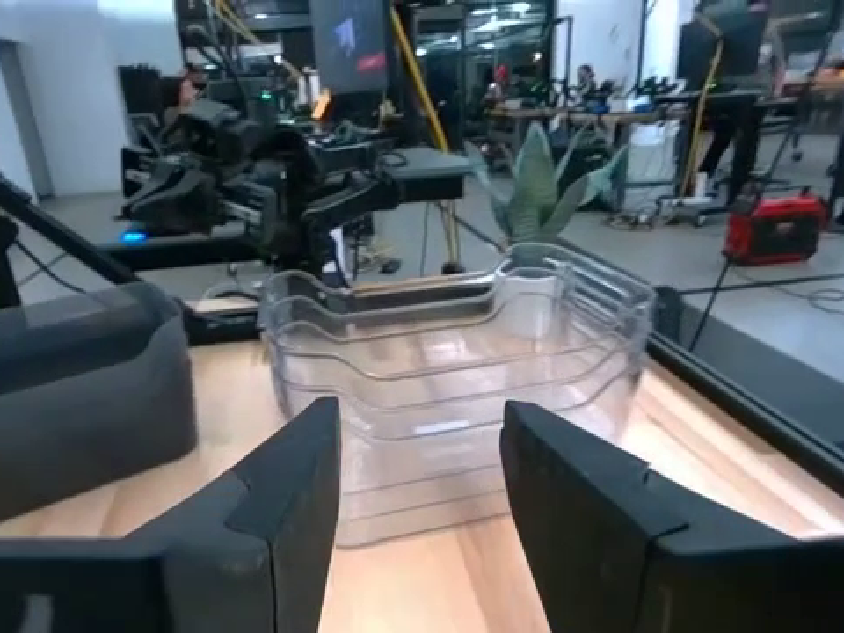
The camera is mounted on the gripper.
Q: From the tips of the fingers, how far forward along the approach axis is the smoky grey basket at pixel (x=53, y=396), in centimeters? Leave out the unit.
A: 27.3
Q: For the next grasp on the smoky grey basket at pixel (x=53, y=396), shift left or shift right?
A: left
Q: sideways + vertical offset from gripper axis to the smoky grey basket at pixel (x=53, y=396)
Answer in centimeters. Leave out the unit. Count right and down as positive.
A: (-24.6, 14.4)
